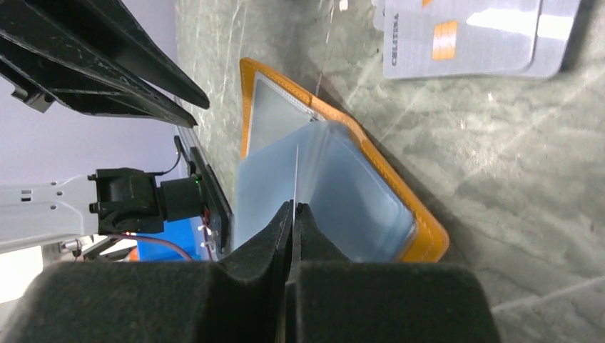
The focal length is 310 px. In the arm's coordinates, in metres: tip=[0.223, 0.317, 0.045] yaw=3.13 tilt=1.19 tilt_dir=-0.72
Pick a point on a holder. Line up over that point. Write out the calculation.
Holder: at (422, 236)
Where the gripper would land: (323, 204)
Gap right in the picture ~ 0.054 m
Gap up in the picture ~ 0.002 m
Picture right, in the arm's axes = (cos(yaw), sin(yaw)) = (cos(3.13), sin(3.13)) = (-1.000, 0.012)
Picture up, in the arm's axes = (-sin(yaw), cos(yaw)) = (-0.012, -1.000)
Move = gap right * picture right + gap up * picture up = 0.054 * (-1.000, 0.012) + 0.002 * (-0.012, -1.000) = (-0.054, -0.001) m
New position = tip + move = (0.223, 0.317) + (-0.054, -0.001) = (0.169, 0.316) m
Distance to move = sqrt((-0.054)**2 + (-0.001)**2) = 0.054 m
Lined up before the move (within 0.02 m)? 0.054 >= 0.02, so no
